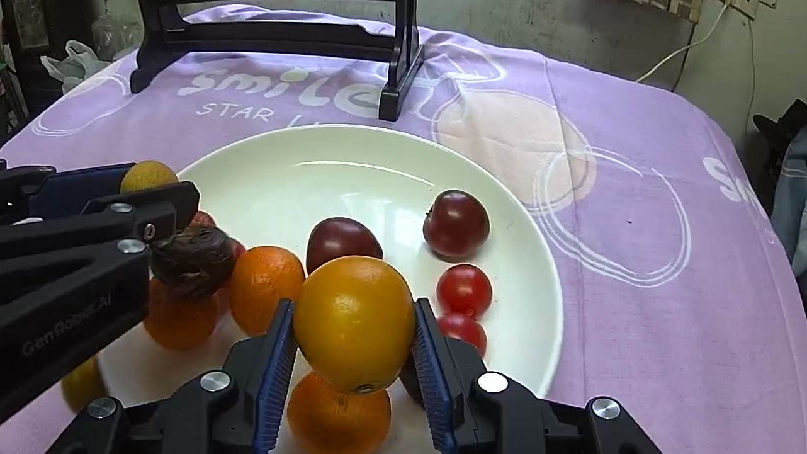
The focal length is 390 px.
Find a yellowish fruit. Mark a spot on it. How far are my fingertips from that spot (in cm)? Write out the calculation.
Where the fingertips would meet: at (358, 317), depth ≈ 12.9 cm
Yellowish fruit: at (354, 320), depth ≈ 10.0 cm
Forward = object depth - fingertip depth = 10.0 - 12.9 = -2.9 cm
Right of the fingertips ≈ -0.1 cm
Down from the fingertips ≈ -0.8 cm
Straight-line distance = sqrt(forward^2 + right^2 + down^2) = sqrt((-2.9)^2 + (-0.1)^2 + (-0.8)^2) = 3.0 cm
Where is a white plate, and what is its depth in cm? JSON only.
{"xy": [267, 187], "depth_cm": 27.3}
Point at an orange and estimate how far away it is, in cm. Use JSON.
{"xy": [267, 275], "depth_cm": 17.6}
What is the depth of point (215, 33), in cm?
43.9
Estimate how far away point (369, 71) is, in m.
0.426
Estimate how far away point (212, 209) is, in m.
0.257
